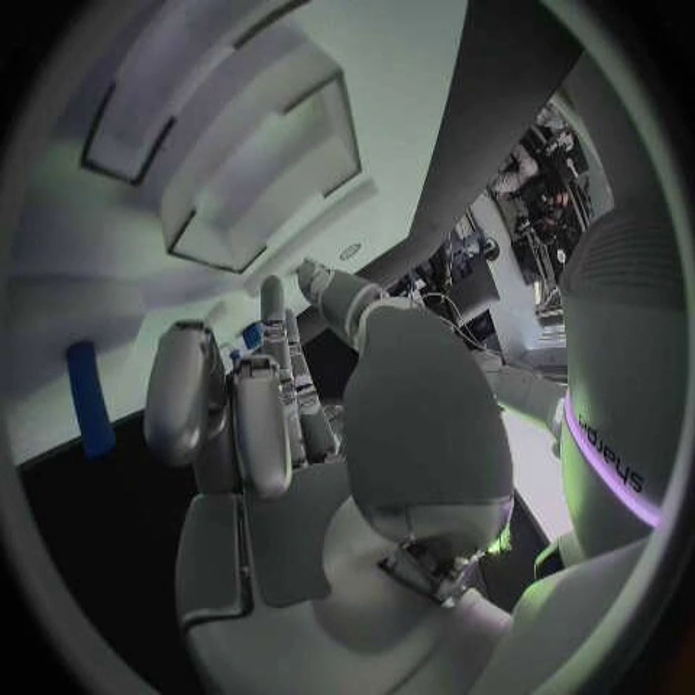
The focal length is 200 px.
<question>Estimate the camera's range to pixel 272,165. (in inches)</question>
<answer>1.8 in</answer>
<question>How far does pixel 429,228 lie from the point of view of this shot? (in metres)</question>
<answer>0.277 m</answer>
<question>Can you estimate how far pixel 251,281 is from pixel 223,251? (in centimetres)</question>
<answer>6.9 cm</answer>
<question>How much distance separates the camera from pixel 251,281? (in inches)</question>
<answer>5.1 in</answer>
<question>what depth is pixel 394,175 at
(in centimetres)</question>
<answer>11.1 cm</answer>
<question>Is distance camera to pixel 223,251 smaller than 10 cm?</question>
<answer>yes</answer>
